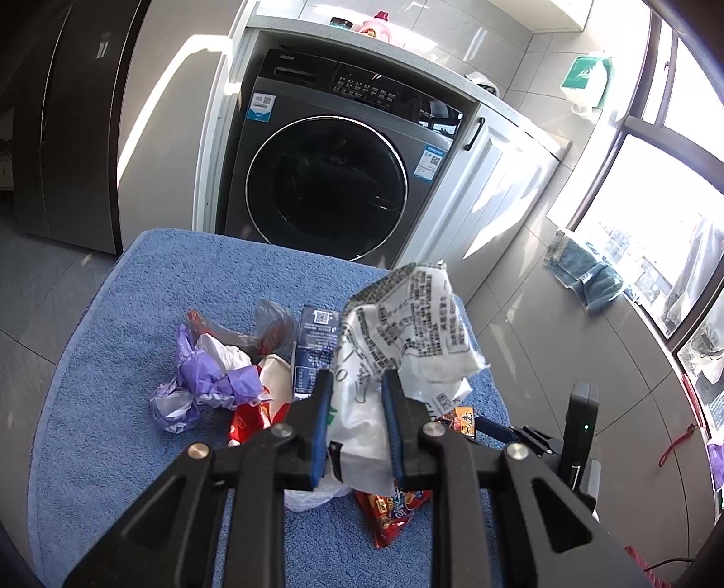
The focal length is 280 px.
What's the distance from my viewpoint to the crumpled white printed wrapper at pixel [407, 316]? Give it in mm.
117 mm
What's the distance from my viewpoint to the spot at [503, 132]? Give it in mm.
673 mm
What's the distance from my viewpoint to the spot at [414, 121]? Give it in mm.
639 mm
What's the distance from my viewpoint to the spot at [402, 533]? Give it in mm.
194 mm
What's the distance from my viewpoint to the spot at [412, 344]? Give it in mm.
116 mm
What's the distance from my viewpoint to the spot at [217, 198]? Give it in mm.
781 mm
